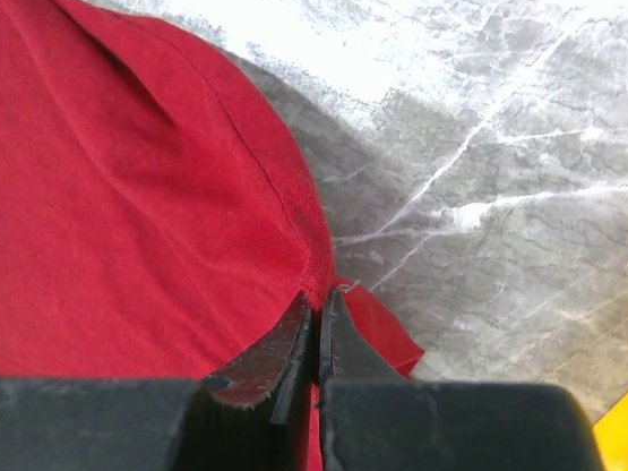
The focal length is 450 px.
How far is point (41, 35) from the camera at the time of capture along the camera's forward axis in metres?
0.253

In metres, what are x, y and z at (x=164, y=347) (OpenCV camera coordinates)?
(-0.101, 0.075, 0.303)

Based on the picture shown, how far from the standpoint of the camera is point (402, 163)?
23.3 cm

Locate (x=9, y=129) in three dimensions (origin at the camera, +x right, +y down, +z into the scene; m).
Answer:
(-0.200, -0.069, 0.301)

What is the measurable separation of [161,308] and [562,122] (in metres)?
0.258

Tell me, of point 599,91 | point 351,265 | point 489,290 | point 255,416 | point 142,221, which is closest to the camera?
point 255,416

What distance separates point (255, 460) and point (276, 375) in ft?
0.082

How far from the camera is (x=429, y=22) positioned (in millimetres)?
216

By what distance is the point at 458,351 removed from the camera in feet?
0.801

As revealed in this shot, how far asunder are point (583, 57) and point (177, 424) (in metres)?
0.234

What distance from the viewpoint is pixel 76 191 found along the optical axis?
29.7 cm

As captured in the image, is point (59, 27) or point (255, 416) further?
point (59, 27)

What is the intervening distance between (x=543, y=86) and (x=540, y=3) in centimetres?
3.7

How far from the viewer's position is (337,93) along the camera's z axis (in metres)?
0.236

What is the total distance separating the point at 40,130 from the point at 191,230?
0.134 m

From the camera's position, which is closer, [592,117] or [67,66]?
[592,117]

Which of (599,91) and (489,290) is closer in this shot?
(599,91)

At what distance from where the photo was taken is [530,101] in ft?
0.686

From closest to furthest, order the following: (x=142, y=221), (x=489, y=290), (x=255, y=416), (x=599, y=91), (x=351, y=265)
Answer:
(x=255, y=416), (x=599, y=91), (x=489, y=290), (x=351, y=265), (x=142, y=221)

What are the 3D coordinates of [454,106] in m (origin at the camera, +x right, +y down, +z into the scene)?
(0.070, -0.064, 0.220)

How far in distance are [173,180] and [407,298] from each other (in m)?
0.145

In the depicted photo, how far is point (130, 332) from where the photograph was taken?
31.0cm

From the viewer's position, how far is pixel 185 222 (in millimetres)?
250
